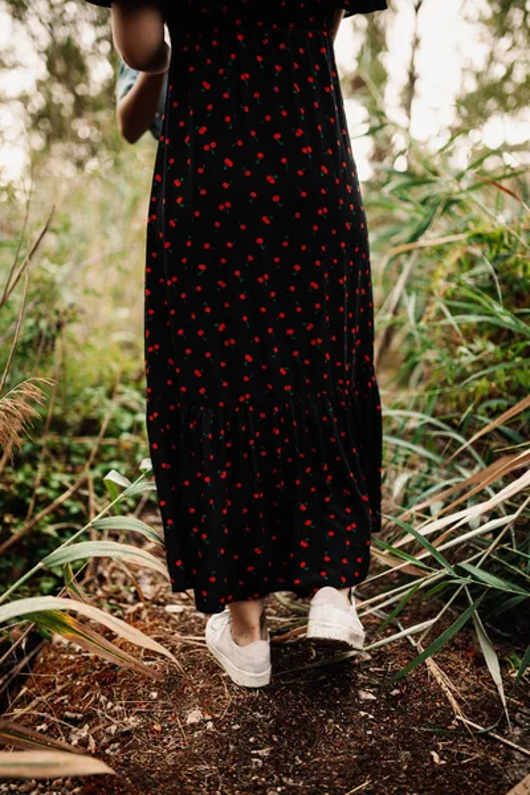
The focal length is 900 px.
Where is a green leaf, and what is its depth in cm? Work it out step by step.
Location: (90, 640)
Opposite edges: (35, 614), (159, 677)
Span in pixels = sqrt((159 - 35)^2 + (677 - 614)^2) = 139 px
Physical span ≈ 20.2 cm
Depth = focal length * physical span / span in pixels = 900 * 20.2 / 139 = 130.8 cm
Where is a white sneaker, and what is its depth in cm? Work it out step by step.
Location: (236, 655)
Opposite edges: (208, 619), (266, 684)
Span in pixels = sqrt((266 - 208)^2 + (684 - 619)^2) = 87 px
Physical span ≈ 14.6 cm
Depth = focal length * physical span / span in pixels = 900 * 14.6 / 87 = 151.0 cm
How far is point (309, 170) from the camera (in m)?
1.422
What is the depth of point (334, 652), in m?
1.605
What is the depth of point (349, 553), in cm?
150.9
